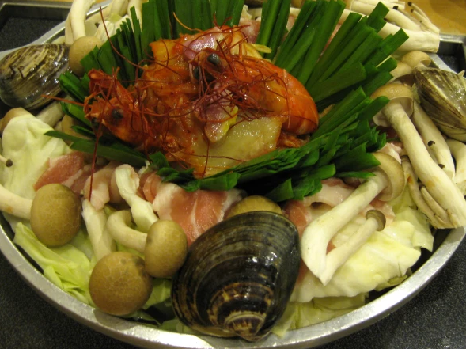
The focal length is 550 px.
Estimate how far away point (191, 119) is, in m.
0.286
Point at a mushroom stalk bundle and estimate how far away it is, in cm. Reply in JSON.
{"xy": [366, 5], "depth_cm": 35.7}
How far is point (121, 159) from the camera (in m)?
0.286
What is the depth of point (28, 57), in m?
0.317
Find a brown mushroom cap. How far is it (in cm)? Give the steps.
Location: (119, 283)
Edge pixels: (114, 314), (126, 252)
Size in pixels = √((126 − 114)² + (314 − 252)²) = 63 px
Physical size ≈ 2.7 cm
Distance = focal length × physical size / size in pixels = 550 × 2.7 / 63 = 23.6 cm
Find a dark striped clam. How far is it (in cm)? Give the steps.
Location: (238, 276)
Edge pixels: (191, 327), (289, 221)
Size in pixels = √((289 − 191)² + (327 − 221)²) = 144 px
Physical size ≈ 6.1 cm
Distance = focal length × physical size / size in pixels = 550 × 6.1 / 144 = 23.3 cm
